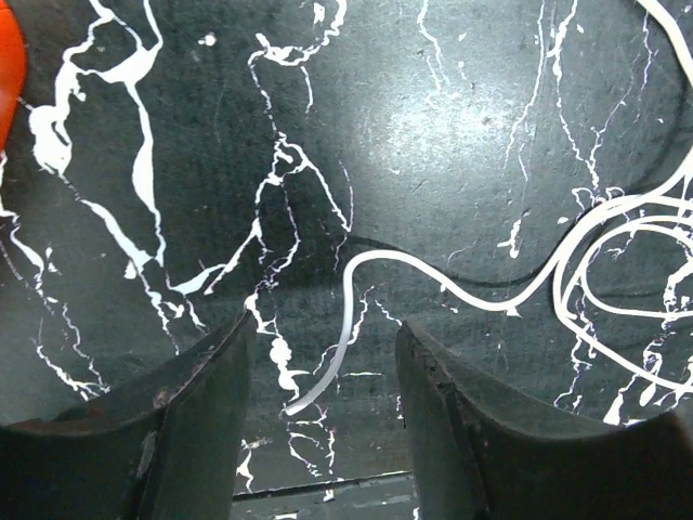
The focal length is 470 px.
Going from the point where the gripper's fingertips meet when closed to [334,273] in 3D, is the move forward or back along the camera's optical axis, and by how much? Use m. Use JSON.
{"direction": "forward", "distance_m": 0.027}

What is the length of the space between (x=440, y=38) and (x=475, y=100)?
0.023 metres

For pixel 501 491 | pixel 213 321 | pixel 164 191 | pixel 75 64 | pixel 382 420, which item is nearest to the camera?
pixel 501 491

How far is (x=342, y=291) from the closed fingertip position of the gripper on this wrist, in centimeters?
3.3

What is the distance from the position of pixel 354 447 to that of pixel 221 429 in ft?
0.479

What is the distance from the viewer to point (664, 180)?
175 mm

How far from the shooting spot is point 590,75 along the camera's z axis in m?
0.152

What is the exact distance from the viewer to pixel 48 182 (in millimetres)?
145

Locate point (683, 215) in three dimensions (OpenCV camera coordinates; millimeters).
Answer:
(130, -17, 184)

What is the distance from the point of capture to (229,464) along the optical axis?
106 mm

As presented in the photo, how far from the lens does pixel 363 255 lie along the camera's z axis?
17.3cm

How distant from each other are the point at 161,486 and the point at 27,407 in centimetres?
16.9

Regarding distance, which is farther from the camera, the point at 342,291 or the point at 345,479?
the point at 345,479

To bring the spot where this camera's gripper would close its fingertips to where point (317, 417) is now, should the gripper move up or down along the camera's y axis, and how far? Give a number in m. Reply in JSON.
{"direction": "down", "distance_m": 0.053}

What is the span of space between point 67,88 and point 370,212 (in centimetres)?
10.1

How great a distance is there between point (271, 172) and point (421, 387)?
0.088m

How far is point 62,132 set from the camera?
139mm

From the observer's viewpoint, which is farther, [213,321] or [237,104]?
[213,321]

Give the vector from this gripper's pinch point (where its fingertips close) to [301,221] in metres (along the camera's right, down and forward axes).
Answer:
(-0.008, -0.033, 0.015)

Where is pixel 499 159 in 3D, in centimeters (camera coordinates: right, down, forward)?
(5.2, -3.4, 16.2)

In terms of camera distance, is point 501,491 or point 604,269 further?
point 604,269

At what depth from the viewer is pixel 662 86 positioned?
0.514ft

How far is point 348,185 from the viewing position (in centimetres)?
16.0

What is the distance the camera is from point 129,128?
0.461 feet

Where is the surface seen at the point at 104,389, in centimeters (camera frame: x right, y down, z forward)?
(-10.1, 5.4, 19.0)

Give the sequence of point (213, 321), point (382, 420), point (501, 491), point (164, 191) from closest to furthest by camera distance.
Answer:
point (501, 491), point (164, 191), point (213, 321), point (382, 420)

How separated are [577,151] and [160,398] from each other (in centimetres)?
15.4
